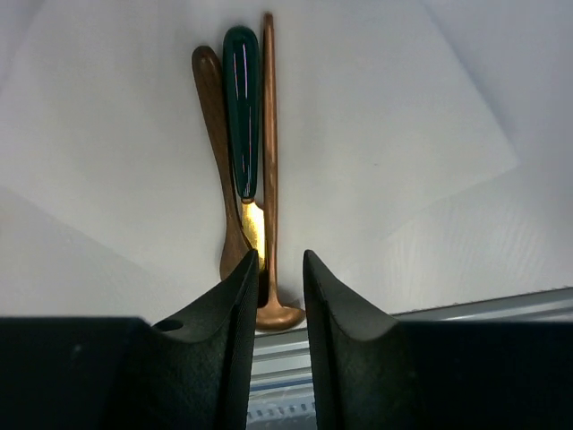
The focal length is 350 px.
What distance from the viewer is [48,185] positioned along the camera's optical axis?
0.613 feet

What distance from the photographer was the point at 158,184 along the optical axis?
0.190 meters

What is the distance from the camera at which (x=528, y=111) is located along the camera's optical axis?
0.178m

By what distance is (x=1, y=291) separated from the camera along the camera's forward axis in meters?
0.233

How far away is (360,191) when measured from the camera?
0.658ft

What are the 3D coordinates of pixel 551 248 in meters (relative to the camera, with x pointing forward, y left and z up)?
(0.238, -0.181, -0.022)

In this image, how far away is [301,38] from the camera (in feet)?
0.496

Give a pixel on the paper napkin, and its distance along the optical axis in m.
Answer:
(376, 134), 0.180 m

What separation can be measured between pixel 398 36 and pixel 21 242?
0.774ft

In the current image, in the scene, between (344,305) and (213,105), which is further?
(213,105)

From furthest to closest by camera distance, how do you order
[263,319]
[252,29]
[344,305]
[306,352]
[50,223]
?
[306,352], [263,319], [50,223], [252,29], [344,305]

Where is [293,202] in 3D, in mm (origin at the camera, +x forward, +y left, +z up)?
(202, -3, 8)

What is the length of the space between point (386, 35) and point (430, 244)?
0.134 m

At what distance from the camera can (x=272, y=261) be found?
0.217 m

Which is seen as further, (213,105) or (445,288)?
(445,288)

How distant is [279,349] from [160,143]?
0.643 feet

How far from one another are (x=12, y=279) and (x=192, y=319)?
0.217 m

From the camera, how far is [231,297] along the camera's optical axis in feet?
0.313
